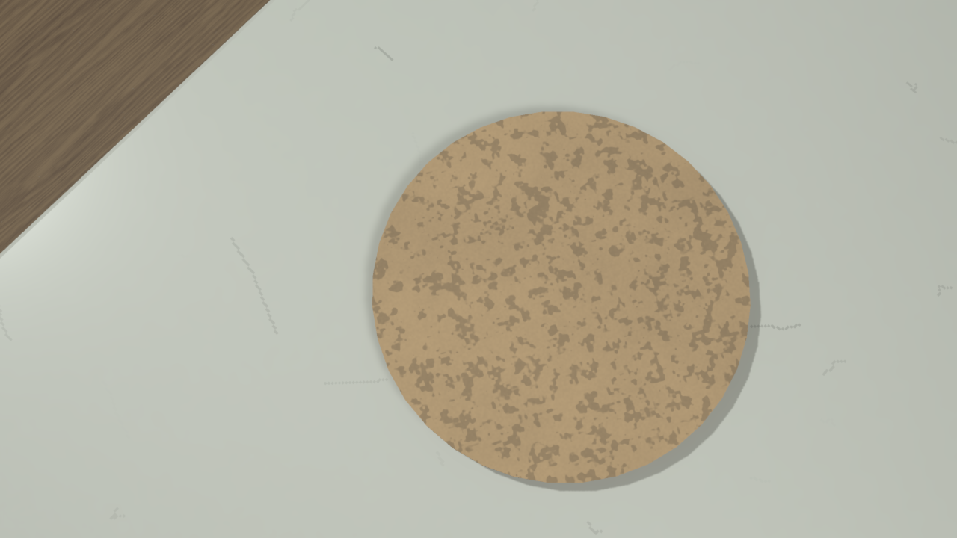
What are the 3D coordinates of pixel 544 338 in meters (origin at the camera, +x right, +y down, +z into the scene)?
(0.016, 0.017, 0.243)

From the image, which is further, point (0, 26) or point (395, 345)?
point (0, 26)

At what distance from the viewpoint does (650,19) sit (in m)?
0.27

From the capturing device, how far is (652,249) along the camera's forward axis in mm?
248

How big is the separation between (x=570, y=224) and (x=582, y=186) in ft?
0.04

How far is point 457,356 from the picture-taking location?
242 millimetres

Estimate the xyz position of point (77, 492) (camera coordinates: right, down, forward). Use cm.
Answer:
(-9.7, 5.4, 23.9)

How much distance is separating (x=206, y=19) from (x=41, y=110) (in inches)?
9.13

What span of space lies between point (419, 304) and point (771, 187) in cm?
9.6

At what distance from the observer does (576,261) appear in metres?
0.25

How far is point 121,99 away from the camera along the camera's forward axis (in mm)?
1223

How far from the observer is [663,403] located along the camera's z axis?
0.24m

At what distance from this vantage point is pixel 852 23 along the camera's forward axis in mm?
265

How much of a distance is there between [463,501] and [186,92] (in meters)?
0.13

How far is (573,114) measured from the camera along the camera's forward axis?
0.26m

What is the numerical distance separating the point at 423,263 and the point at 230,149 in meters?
0.06

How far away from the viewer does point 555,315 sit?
0.24 m

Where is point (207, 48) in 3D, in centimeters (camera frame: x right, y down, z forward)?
(-34.1, -27.8, 123.7)

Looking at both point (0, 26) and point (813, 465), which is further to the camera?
point (0, 26)
